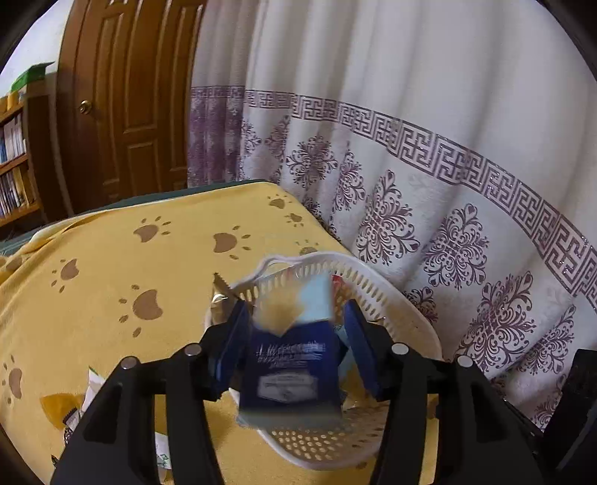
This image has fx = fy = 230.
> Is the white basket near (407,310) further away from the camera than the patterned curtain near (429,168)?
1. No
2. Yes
1.
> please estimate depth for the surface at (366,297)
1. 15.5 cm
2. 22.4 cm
2.
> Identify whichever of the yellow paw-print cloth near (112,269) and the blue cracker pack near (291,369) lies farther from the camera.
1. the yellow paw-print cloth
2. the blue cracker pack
1.
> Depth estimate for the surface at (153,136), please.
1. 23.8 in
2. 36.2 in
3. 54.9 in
2.
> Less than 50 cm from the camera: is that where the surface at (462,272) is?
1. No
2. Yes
2.
